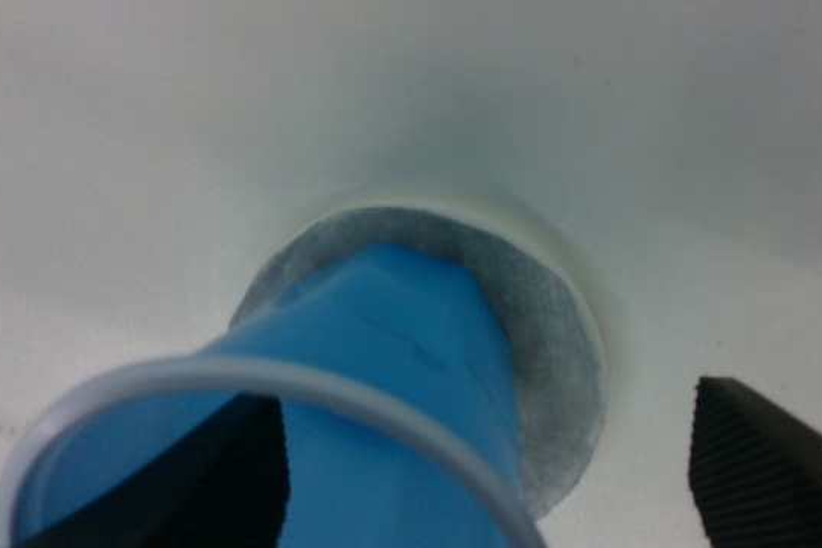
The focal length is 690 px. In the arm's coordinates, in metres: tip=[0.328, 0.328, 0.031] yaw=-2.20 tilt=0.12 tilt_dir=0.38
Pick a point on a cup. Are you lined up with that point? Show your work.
Cup: at (396, 343)
Where the gripper would land: (504, 390)
Offset right in the picture ≈ -0.022 m
Offset up in the picture ≈ 0.012 m
Picture right, in the arm's axes = (cos(yaw), sin(yaw)) = (cos(-2.20), sin(-2.20)) = (-0.589, -0.808)
Picture up, in the arm's axes = (-sin(yaw), cos(yaw)) = (0.808, -0.589)
Move = offset right × picture right + offset up × picture up = -0.022 × (-0.589, -0.808) + 0.012 × (0.808, -0.589) = (0.023, 0.011) m
Target = tip + move = (0.328, 0.328) + (0.023, 0.011) = (0.351, 0.339) m
Distance to move = √(0.023² + 0.011²) = 0.025 m
Lined up (within 0.02 m)? 0.025 ≥ 0.02, so no
